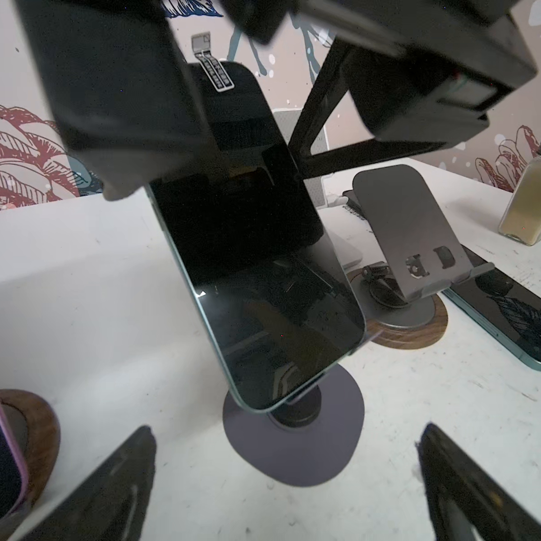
Moving straight along its axis, the tool tip reaches the level of the grey stand located at (300, 449) after 0.044 meters.
The sideways and vertical offset from the gripper's axis to the grey stand located at (300, 449) is 0.009 meters right and 0.073 meters down.
The left/right displacement of the phone located at (528, 325) relative to the tool tip is 0.196 meters right.
